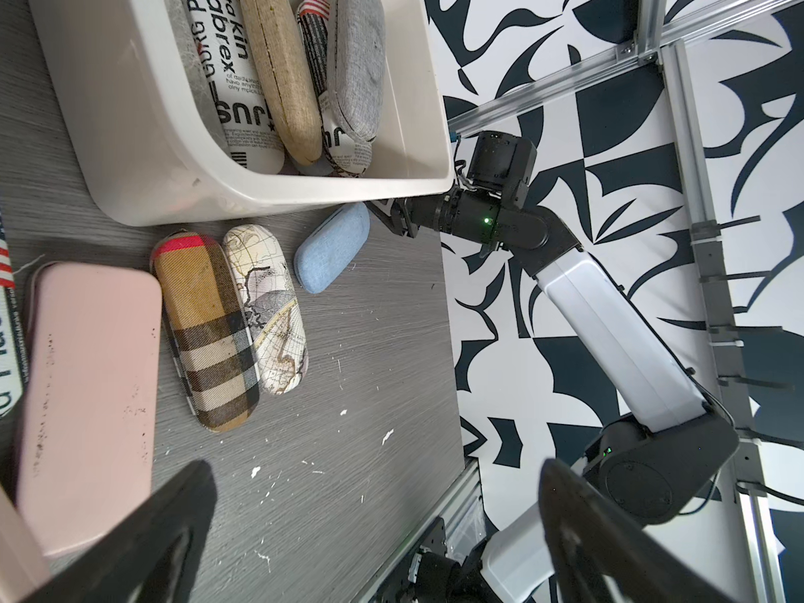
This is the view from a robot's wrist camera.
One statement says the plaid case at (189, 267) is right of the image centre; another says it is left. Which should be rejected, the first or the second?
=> The first
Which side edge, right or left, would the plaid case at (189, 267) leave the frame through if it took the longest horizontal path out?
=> Right
